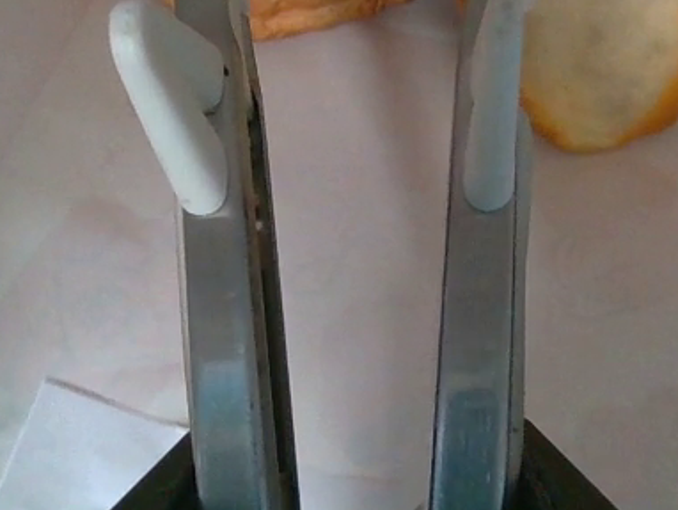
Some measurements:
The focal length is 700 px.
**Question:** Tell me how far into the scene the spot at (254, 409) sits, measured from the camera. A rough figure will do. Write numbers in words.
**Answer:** Seven centimetres.

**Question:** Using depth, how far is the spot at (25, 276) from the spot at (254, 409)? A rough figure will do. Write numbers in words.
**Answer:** Seventeen centimetres.

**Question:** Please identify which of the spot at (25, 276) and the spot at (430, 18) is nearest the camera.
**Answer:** The spot at (25, 276).

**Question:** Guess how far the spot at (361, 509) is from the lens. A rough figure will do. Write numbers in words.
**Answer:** Twenty-two centimetres.

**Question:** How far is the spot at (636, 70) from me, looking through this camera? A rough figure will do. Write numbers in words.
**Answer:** Twenty centimetres.

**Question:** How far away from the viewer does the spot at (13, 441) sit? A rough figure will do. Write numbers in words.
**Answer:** Twenty-one centimetres.

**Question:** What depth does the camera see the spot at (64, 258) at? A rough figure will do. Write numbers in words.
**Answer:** Twenty-three centimetres.

